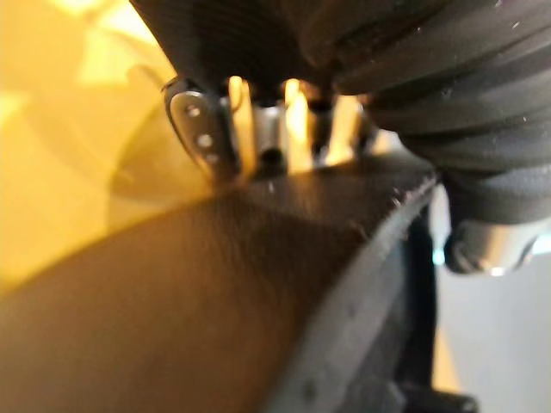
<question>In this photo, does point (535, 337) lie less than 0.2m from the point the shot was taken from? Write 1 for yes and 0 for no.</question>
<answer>0</answer>
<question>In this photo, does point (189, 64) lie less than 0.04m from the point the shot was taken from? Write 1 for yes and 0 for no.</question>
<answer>0</answer>
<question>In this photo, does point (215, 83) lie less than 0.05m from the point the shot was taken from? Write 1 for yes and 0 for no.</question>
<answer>0</answer>
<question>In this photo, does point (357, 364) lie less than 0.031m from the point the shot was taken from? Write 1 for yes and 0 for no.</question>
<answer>0</answer>
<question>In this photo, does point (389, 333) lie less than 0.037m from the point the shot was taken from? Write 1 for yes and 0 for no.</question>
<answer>0</answer>
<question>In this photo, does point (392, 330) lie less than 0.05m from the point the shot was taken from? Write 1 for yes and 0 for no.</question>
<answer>0</answer>
